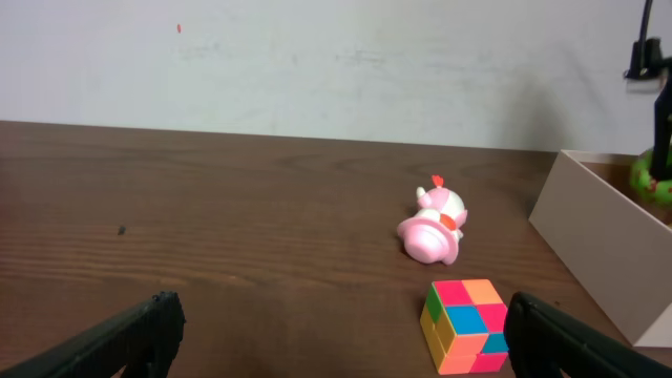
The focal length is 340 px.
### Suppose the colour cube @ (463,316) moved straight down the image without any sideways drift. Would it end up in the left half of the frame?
No.

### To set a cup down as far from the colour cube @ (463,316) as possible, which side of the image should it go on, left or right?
Left.

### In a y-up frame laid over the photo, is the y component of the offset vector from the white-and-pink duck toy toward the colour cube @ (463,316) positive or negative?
Negative.

